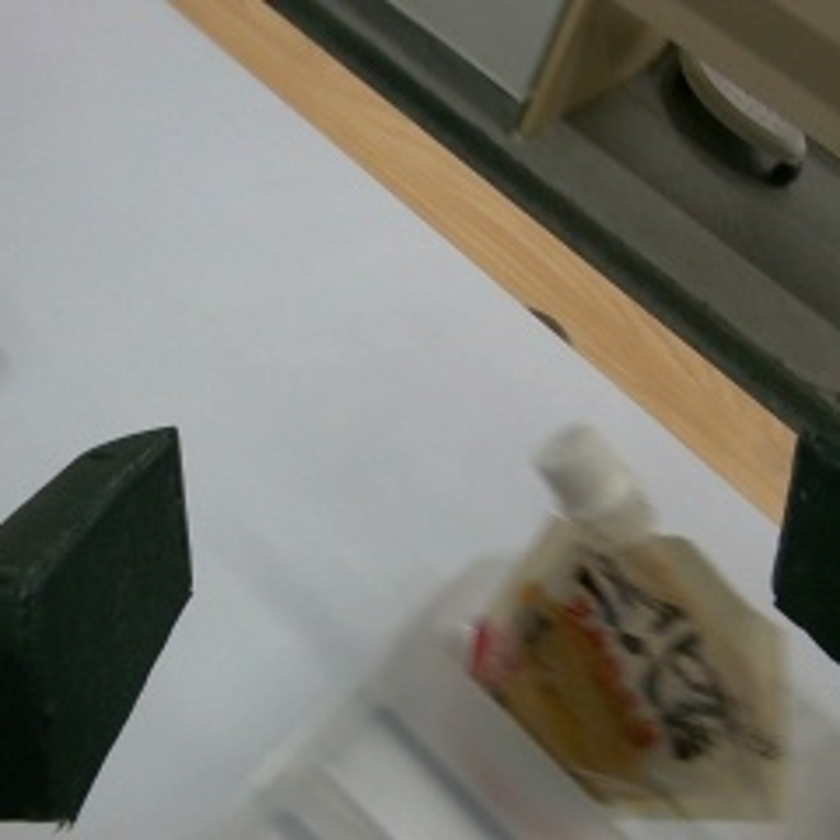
Q: Before I do anything, I need to know how wide the white cap @ [593, 481] is. Use mm.
A: 18
Q: How much does the white cap @ [593, 481] measure along its longest side? Use mm.
A: 31
Q: What's the depth of the white cap @ [593, 481] in this frame? Use mm.
A: 174
